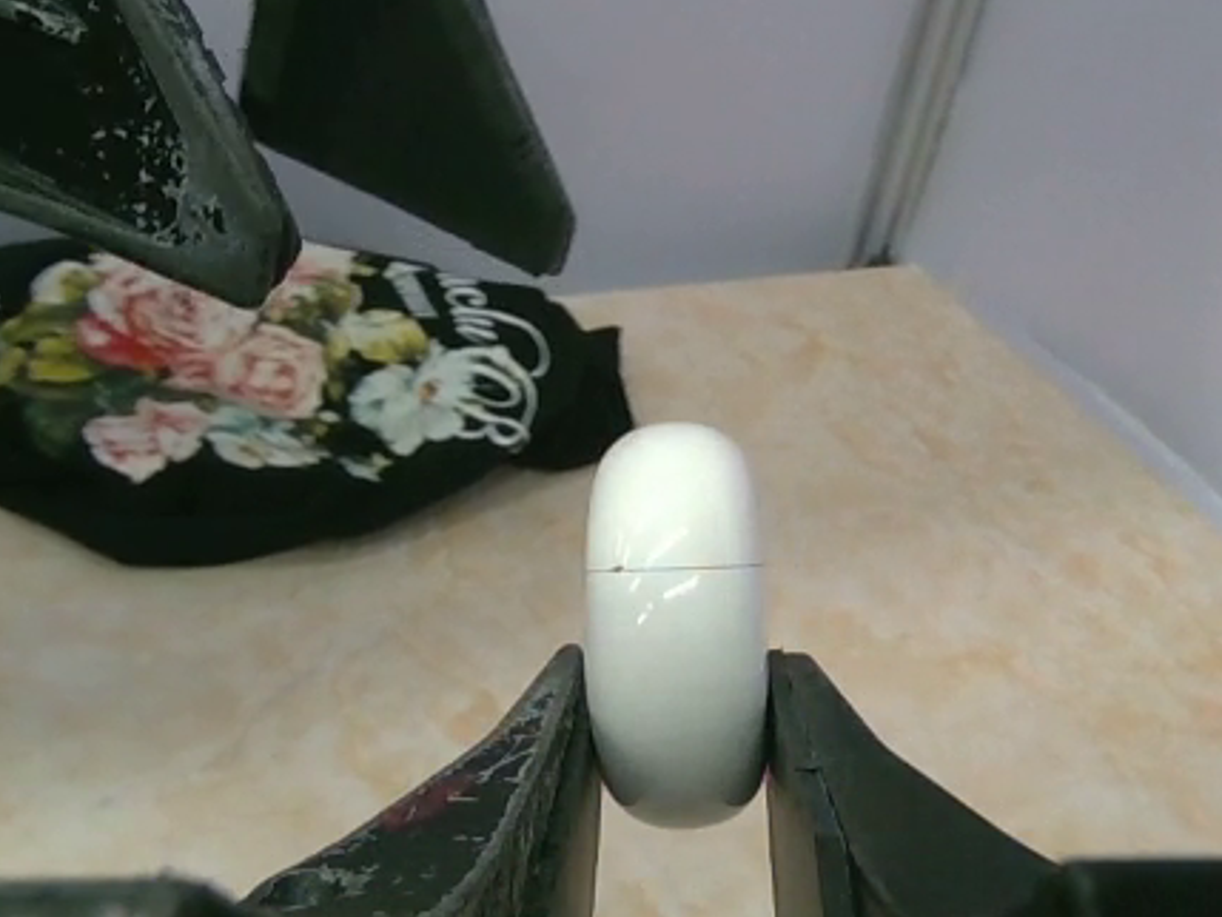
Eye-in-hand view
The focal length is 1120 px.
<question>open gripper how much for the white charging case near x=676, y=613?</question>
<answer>0.019 metres.</answer>
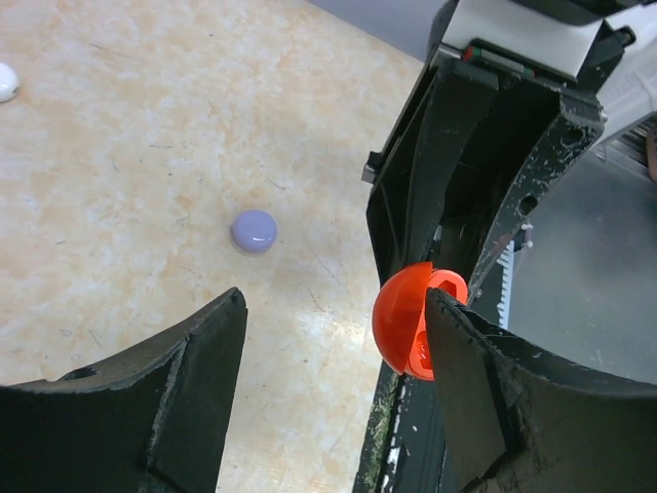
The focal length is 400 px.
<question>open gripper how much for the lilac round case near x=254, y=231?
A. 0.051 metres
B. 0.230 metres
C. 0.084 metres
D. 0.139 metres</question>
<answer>A.</answer>
